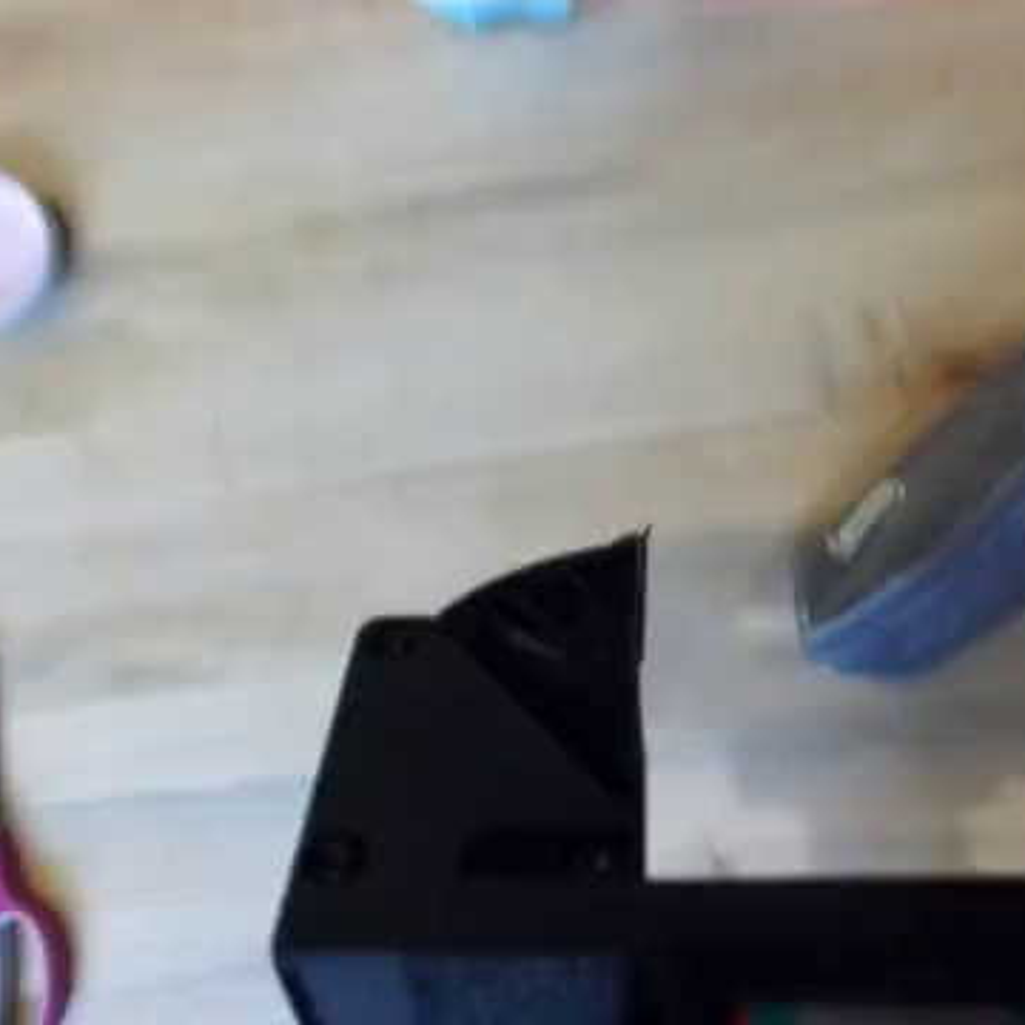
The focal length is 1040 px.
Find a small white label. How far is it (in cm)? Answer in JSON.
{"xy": [881, 499], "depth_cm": 42.2}
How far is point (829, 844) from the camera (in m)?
0.454
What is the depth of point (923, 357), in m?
0.468
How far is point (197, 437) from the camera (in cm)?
51.0
